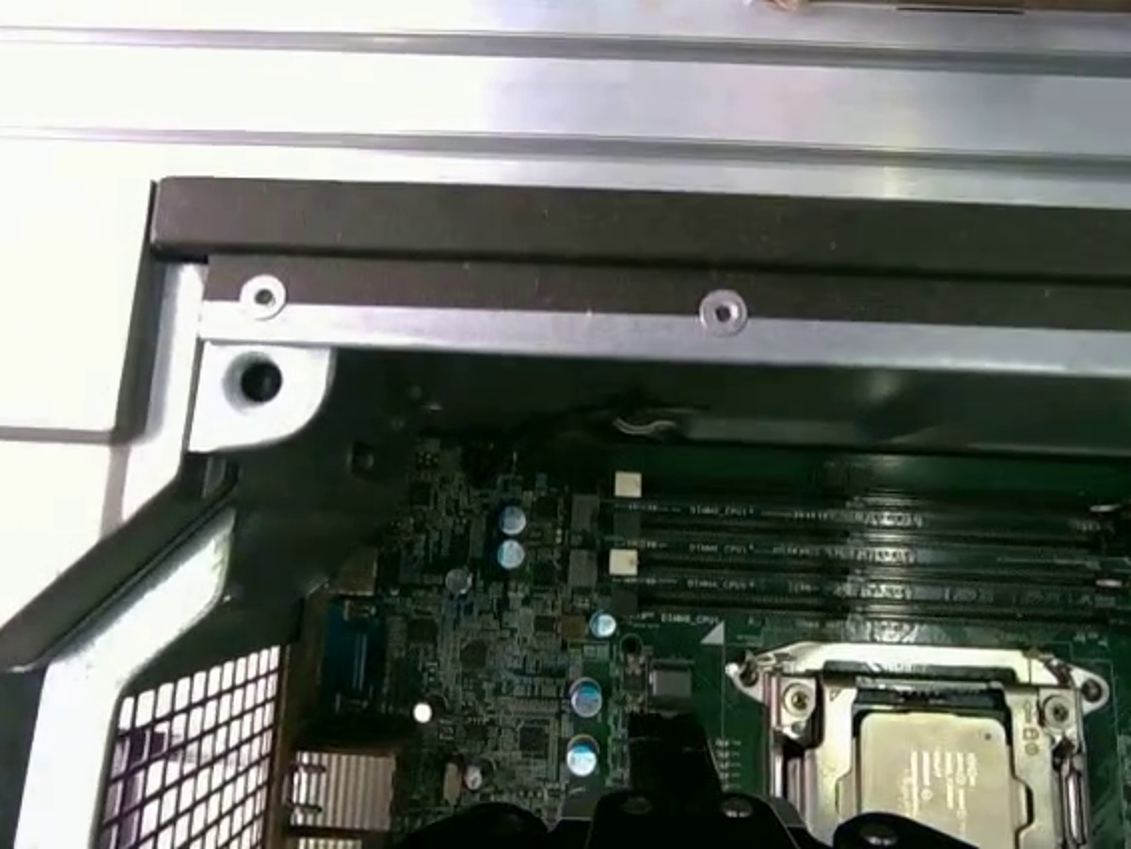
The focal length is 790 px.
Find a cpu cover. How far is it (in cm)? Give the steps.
Position in the image: (924, 684)
Edges: (767, 739), (1084, 751)
Apparent span = √((1084 - 767)² + (751 - 739)²) = 317 px
Real span ≈ 8.4 cm
Distance from the camera = focal length × real span / apparent span = 790 × 8.4 / 317 = 20.9 cm
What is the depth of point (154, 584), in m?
0.095
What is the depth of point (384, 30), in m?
0.285
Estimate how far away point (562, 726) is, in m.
0.215
